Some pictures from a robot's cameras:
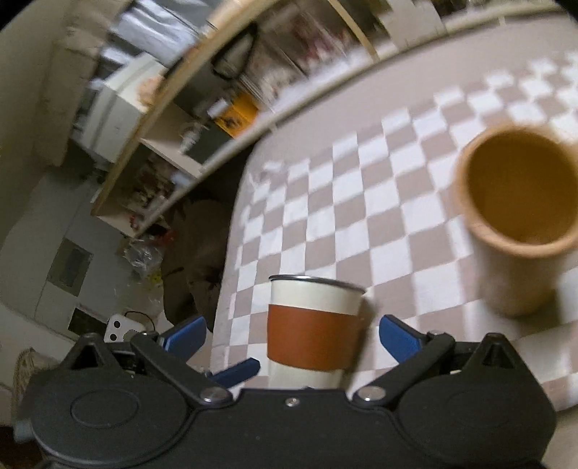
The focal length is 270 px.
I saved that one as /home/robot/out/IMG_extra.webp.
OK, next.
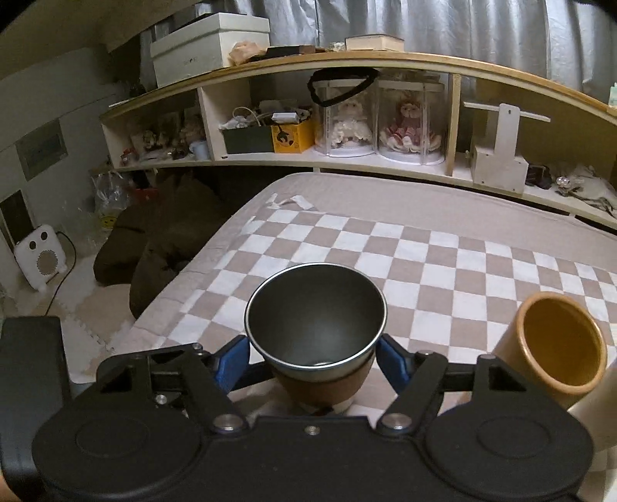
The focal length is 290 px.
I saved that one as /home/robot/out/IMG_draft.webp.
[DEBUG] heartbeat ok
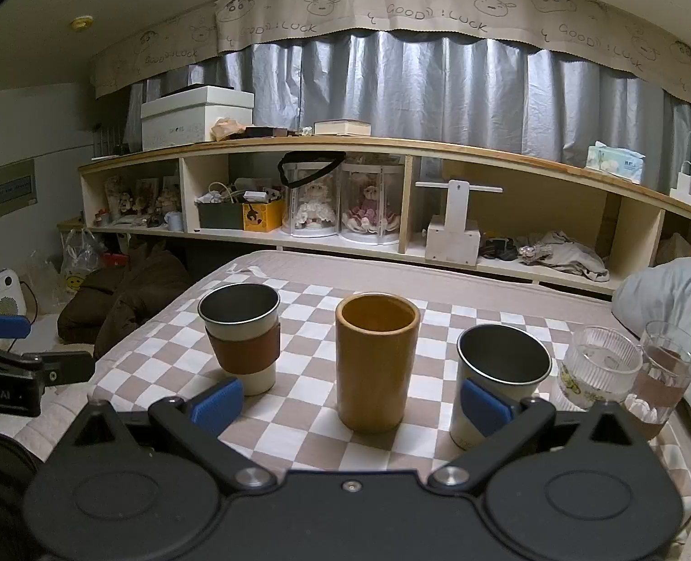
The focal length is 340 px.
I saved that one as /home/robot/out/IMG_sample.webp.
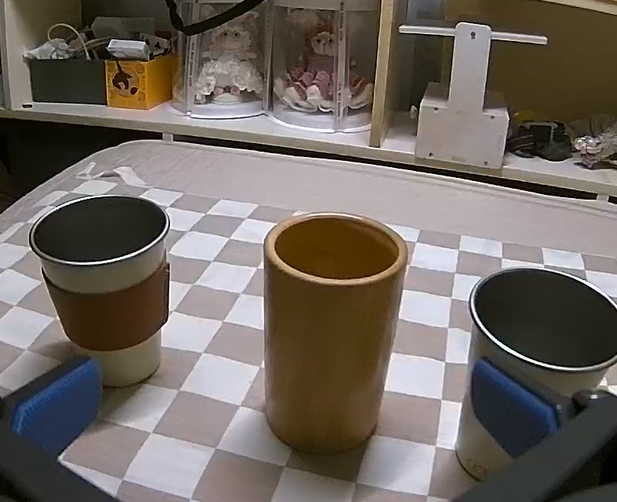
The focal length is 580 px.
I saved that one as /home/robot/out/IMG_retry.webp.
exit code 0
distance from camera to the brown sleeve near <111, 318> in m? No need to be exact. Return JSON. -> {"result_m": 0.32}
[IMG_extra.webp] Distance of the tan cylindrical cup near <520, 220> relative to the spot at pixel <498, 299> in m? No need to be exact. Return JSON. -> {"result_m": 0.05}
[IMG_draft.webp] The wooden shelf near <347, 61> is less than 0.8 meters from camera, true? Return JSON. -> {"result": true}
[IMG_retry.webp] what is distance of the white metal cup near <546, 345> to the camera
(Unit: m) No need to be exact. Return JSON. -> {"result_m": 0.30}
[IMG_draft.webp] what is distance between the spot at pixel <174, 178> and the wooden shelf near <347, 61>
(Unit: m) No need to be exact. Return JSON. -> {"result_m": 0.71}
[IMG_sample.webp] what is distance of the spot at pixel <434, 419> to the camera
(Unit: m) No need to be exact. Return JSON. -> {"result_m": 0.32}
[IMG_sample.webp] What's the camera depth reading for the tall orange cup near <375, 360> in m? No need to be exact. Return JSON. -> {"result_m": 0.27}
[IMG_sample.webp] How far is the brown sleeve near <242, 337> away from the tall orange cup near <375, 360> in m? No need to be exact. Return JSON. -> {"result_m": 0.13}
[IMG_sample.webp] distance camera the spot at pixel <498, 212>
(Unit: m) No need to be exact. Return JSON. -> {"result_m": 0.96}
